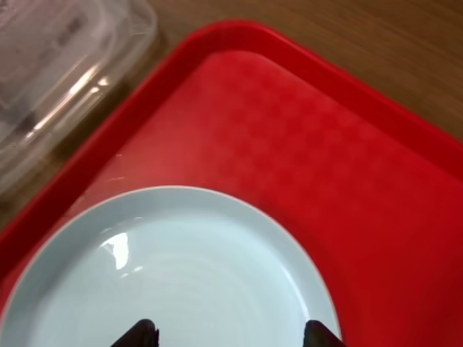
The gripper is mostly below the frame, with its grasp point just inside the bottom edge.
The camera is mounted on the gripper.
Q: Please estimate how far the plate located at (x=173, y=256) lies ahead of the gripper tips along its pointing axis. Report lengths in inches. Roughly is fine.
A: 5 in.
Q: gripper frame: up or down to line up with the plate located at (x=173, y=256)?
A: Down.
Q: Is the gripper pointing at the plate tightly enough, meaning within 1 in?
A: No.
